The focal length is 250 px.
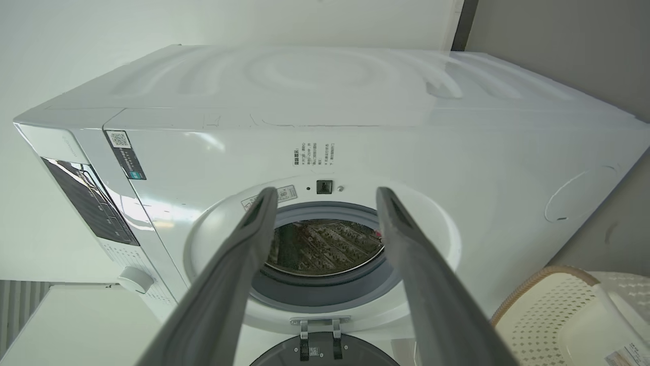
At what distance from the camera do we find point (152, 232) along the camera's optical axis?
359 millimetres

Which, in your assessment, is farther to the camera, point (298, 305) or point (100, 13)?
point (100, 13)

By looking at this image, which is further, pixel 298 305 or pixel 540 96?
pixel 298 305

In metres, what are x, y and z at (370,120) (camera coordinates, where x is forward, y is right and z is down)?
(0.287, 0.055, -0.070)

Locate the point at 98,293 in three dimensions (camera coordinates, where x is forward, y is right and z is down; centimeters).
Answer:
(125.1, -117.1, 59.1)

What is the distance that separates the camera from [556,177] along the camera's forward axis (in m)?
0.34

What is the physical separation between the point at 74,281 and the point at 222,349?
181.8cm

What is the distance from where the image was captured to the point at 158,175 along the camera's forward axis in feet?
0.97

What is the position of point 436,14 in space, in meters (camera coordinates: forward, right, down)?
(0.730, 0.339, -0.497)

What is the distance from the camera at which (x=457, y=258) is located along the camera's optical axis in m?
0.44

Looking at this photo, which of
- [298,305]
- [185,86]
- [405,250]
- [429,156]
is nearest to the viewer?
[405,250]

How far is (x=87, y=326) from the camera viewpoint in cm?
112.9

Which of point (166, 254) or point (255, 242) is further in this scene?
point (166, 254)

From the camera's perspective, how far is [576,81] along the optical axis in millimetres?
445

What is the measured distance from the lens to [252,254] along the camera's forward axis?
0.08 metres

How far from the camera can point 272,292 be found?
546mm

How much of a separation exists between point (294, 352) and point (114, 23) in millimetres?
996

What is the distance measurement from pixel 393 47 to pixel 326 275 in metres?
0.71

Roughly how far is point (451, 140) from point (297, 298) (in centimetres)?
47.0

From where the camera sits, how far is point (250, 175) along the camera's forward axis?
1.000 feet

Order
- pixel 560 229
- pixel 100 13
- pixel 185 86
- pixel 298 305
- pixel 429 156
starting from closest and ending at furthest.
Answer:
1. pixel 429 156
2. pixel 185 86
3. pixel 560 229
4. pixel 298 305
5. pixel 100 13

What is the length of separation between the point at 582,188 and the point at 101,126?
2.106 ft

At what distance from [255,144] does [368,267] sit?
1.468ft
